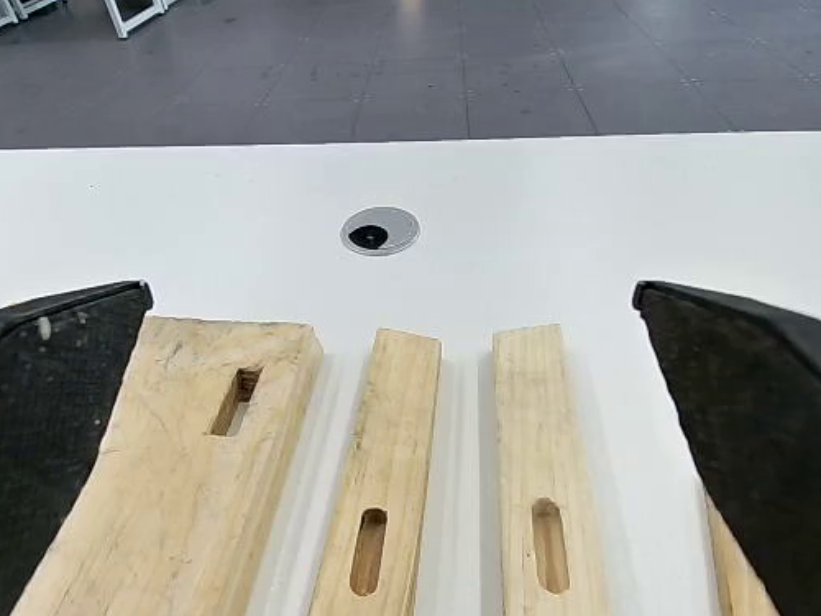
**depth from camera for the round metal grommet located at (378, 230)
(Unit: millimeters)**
Somewhere near 368 millimeters.

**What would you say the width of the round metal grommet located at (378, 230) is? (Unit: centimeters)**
Close to 5.7 centimeters.

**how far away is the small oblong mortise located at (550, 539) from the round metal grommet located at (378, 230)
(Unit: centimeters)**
approx 23.4 centimeters

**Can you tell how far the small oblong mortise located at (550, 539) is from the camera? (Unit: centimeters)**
The camera is 18.5 centimeters from the small oblong mortise located at (550, 539).

